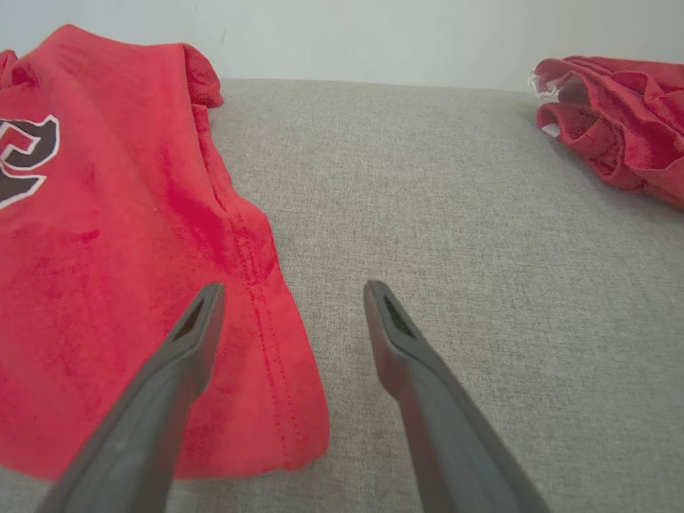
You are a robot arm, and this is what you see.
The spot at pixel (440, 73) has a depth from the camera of 21 inches.
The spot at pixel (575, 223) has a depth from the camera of 8 inches.
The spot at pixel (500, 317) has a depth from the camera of 6 inches.
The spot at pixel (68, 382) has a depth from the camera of 4 inches.
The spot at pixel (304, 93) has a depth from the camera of 13 inches.
